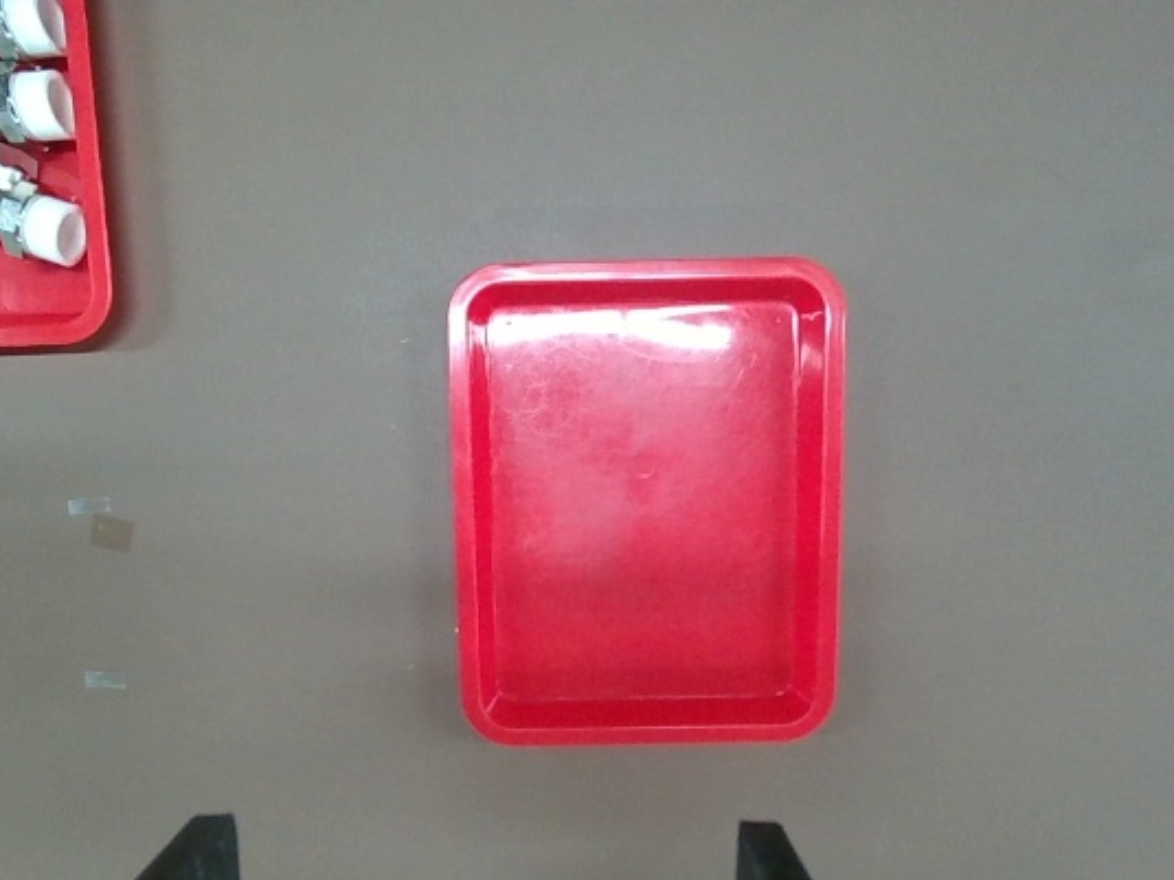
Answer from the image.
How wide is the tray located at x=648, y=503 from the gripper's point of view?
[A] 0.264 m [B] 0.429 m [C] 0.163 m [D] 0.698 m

A

